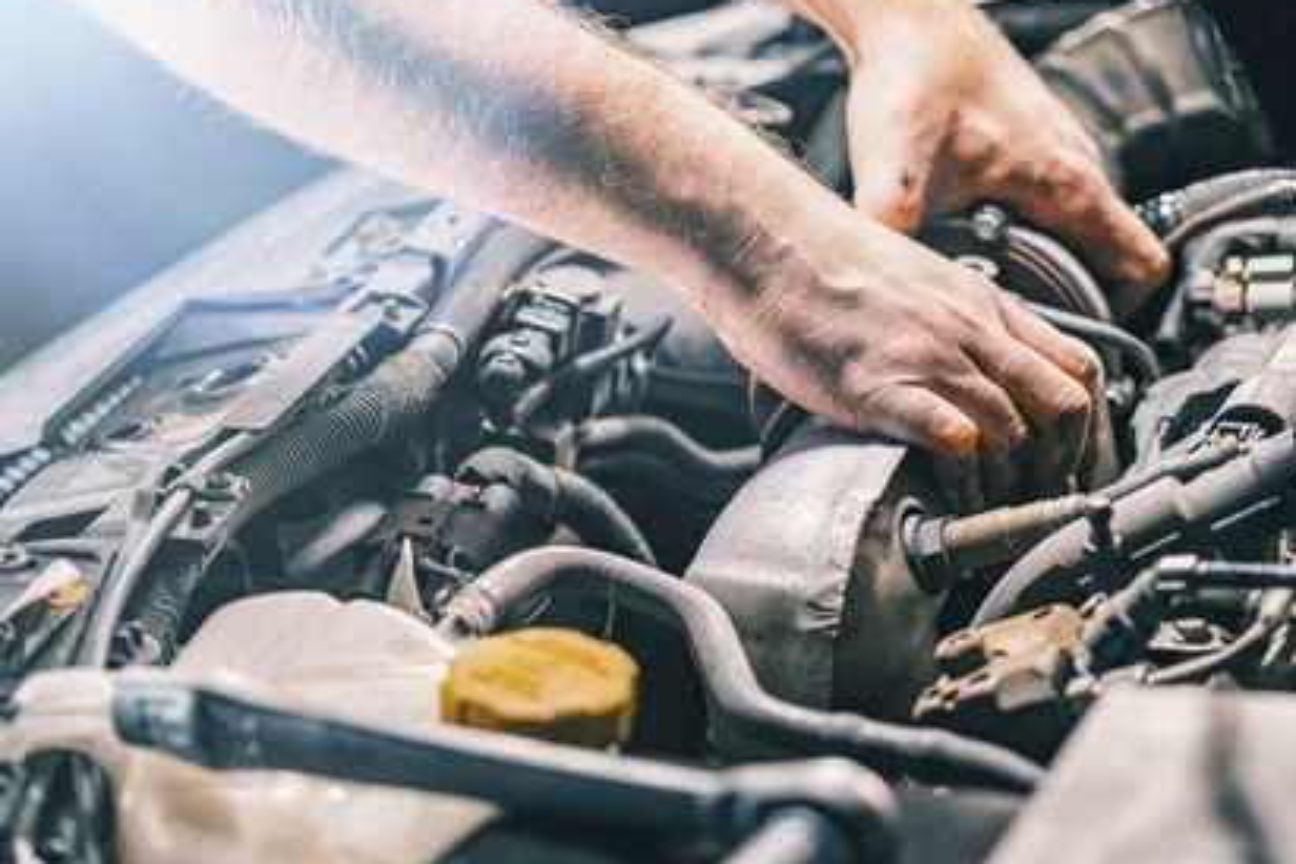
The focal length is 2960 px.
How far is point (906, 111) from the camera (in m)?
1.313
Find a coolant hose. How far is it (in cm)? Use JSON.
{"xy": [729, 673], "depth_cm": 99.6}
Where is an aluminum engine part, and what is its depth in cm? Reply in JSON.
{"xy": [827, 575], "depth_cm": 104.6}
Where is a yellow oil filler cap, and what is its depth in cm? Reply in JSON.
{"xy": [543, 688], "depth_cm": 86.4}
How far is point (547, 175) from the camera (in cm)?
114.0
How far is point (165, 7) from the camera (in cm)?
108.7
